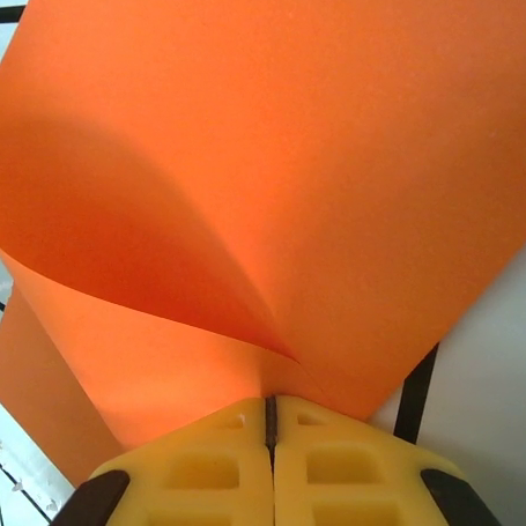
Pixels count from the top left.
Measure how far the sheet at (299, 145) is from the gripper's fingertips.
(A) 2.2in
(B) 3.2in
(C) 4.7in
(A) 2.2in
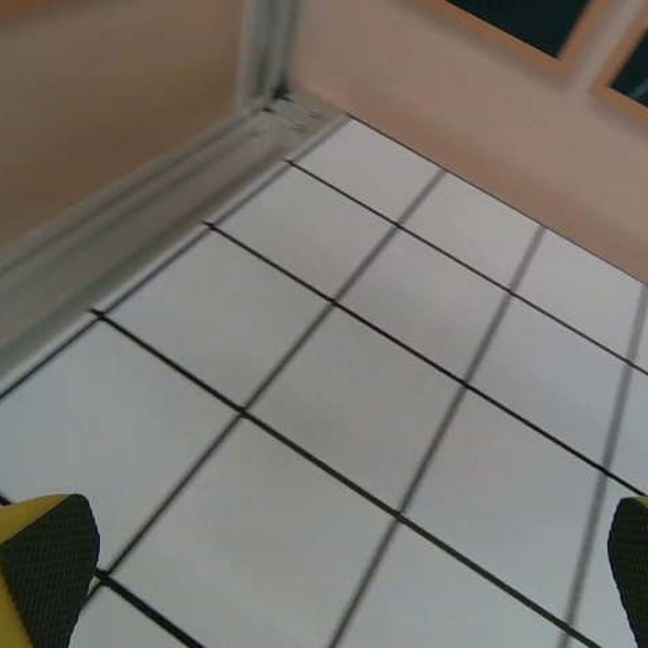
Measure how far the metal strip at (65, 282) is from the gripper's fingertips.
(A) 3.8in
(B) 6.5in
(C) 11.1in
(C) 11.1in
